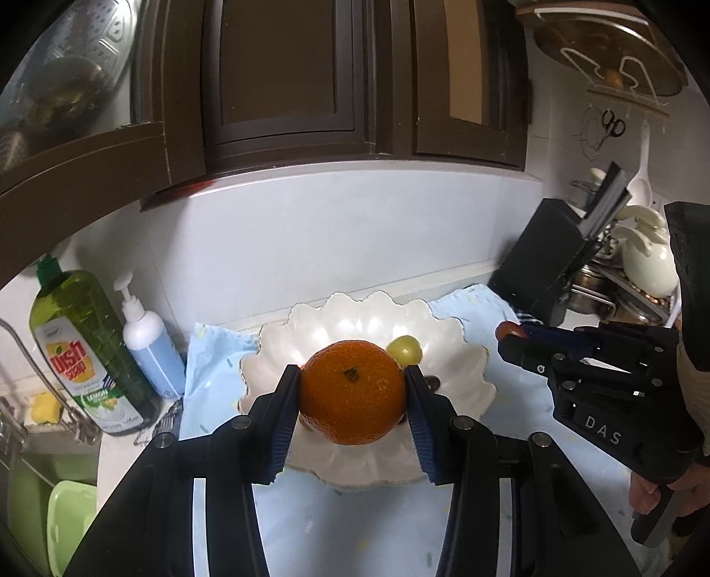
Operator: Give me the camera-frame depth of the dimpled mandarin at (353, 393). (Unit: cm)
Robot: 9.5 centimeters
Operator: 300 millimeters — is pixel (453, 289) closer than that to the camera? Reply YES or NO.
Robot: NO
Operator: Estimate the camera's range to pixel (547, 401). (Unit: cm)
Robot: 29.1 centimeters
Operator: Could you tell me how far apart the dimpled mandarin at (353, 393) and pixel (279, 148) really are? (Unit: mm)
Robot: 429 millimeters
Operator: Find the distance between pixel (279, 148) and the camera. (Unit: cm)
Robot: 38.9 centimeters
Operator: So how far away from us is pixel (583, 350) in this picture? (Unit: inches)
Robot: 4.8 inches
